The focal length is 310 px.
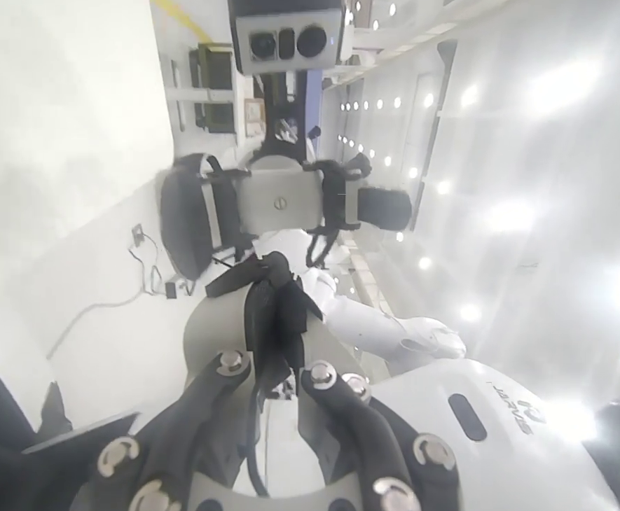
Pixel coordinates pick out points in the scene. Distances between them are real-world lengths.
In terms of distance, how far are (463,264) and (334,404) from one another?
19.244 ft

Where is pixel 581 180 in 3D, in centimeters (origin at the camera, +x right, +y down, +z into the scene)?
(306.2, -80.0, 400.1)

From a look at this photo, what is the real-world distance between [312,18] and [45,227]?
30.2 centimetres

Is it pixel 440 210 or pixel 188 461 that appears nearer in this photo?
pixel 188 461

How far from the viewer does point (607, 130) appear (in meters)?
3.822

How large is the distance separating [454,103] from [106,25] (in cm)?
620.4

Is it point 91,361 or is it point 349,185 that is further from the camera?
point 91,361

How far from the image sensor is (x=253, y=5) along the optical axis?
190 millimetres

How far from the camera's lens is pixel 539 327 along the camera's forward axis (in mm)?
4315

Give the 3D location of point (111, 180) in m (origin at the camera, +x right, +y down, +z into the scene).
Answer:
(-0.274, -0.100, 0.422)

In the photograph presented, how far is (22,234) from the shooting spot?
0.267 m

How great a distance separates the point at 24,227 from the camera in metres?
0.271

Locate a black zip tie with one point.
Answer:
(227, 283)

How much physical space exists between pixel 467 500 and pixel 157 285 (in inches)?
84.66

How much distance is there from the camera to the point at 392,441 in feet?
0.228

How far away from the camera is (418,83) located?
6326 millimetres

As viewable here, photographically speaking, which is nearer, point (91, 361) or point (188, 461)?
point (188, 461)

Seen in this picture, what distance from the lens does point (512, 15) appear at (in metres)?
4.840
